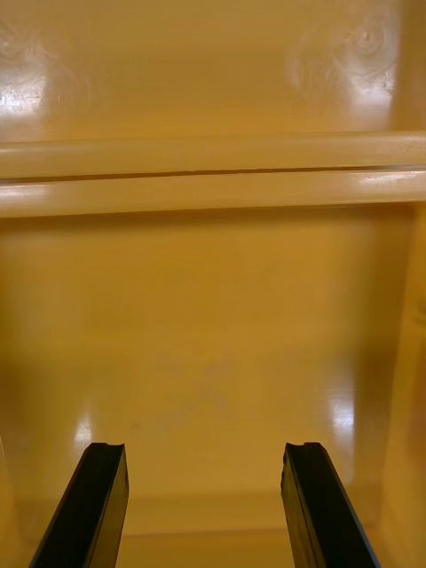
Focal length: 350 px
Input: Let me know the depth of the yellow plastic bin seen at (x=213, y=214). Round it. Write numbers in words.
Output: twenty-three centimetres
